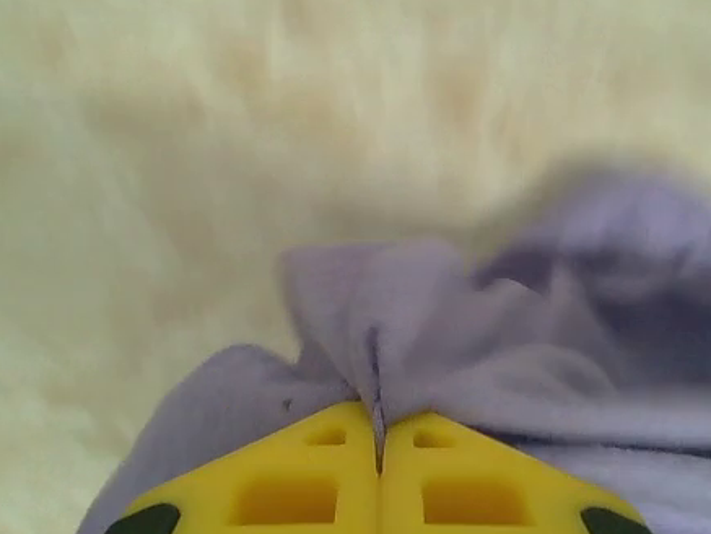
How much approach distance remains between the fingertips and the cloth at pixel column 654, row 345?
Estimated 7.1 inches.

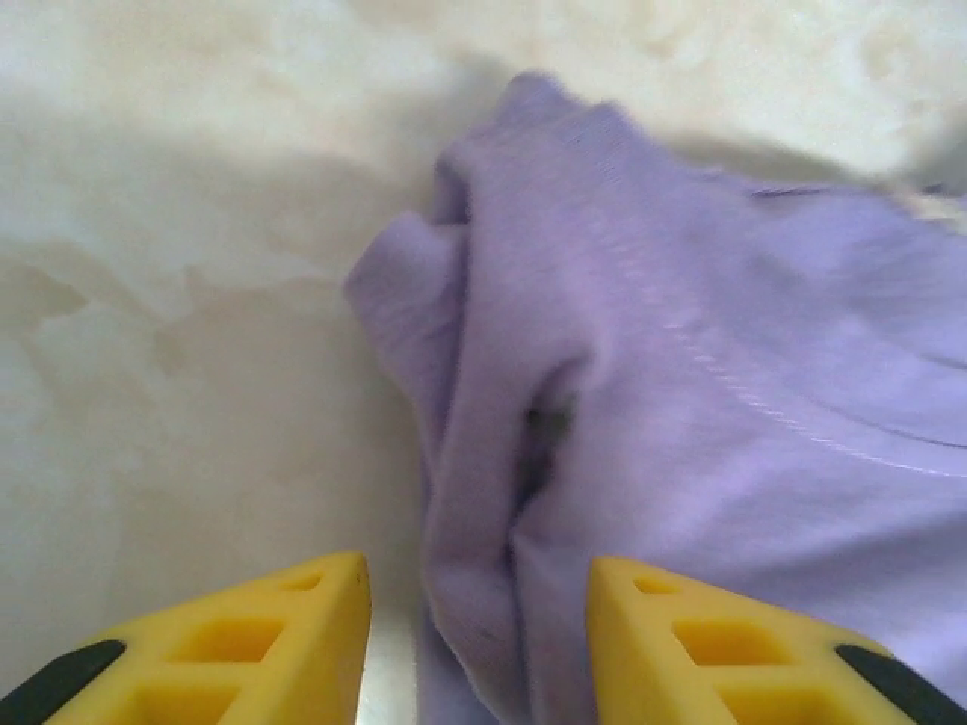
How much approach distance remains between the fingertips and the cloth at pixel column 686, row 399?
Estimated 1.1 inches.

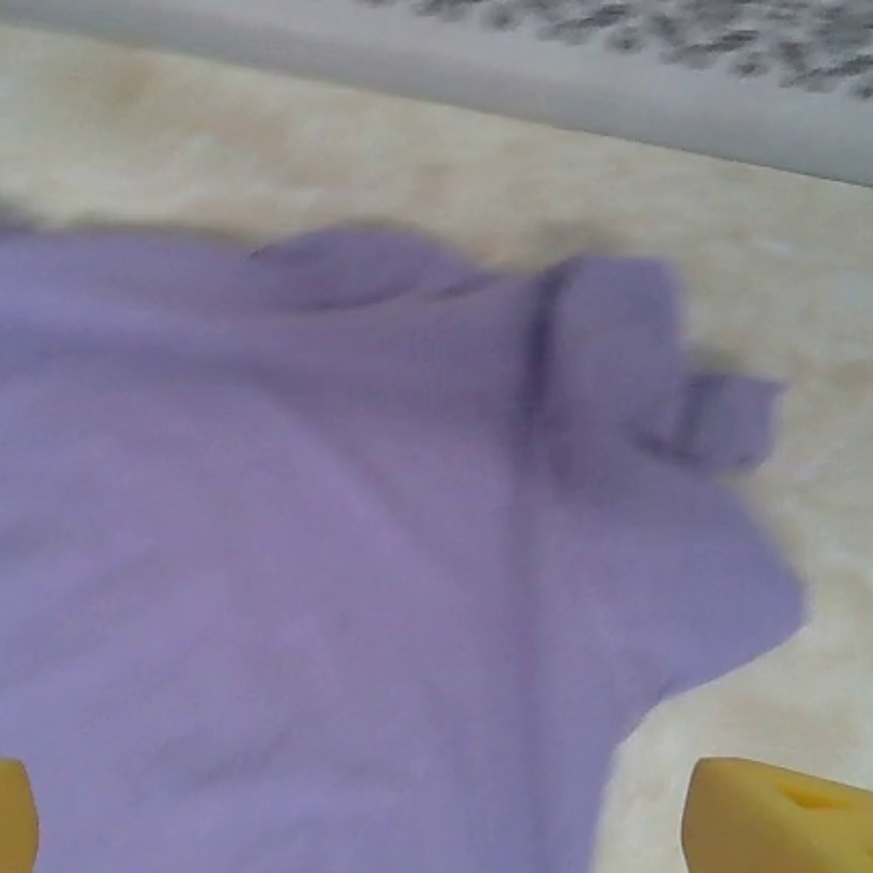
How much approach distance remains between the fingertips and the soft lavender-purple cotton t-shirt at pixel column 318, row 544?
Estimated 8.3 inches.

